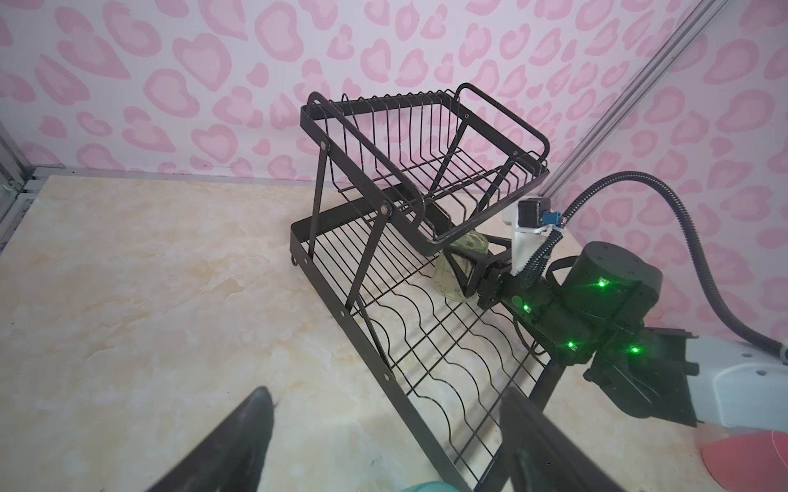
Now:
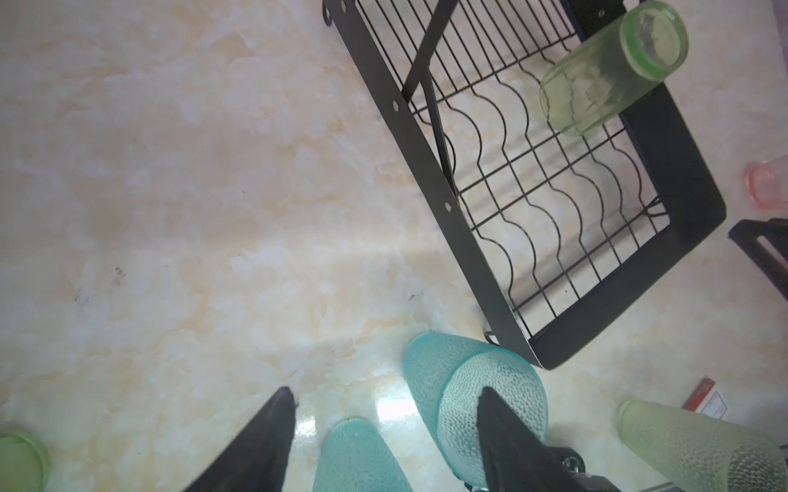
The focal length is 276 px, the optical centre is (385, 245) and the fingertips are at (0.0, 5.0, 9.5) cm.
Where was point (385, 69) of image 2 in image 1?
[333, 292]
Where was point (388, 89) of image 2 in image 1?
[336, 303]
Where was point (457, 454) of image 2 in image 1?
out of view
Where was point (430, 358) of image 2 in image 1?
out of view
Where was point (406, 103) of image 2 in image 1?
[349, 312]
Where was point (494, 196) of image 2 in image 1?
[421, 361]
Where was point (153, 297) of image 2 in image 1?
out of view
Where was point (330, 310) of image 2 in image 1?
[300, 490]
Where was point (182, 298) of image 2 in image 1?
out of view
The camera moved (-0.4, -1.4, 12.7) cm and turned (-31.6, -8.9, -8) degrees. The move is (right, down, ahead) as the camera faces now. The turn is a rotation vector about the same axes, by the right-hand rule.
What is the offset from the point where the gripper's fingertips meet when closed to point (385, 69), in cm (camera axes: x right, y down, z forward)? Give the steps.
In image 1: (333, 292)
Lens distortion: small, but non-square pixels can throw off triangulation
Estimated depth ≈ 23.5 cm
Right of the camera ≈ 0.1 cm
Down from the camera ≈ -14.1 cm
From the fingertips = (right, down, depth) - fingertips = (0.1, -14.1, 23.5) - (0.0, 5.0, 9.5) = (0.1, -19.1, 14.0) cm
Would closing now pinch that exact spot? no
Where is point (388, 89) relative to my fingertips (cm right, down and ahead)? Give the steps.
In image 1: (336, 303)
Lens distortion: small, but non-square pixels can throw off triangulation
Estimated depth ≈ 24.9 cm
Right of the camera ≈ 0.3 cm
Down from the camera ≈ -13.2 cm
From the fingertips = (right, down, depth) - fingertips = (0.3, -13.2, 24.9) - (0.0, 5.0, 9.5) = (0.3, -18.2, 15.4) cm
Would closing now pinch that exact spot? no
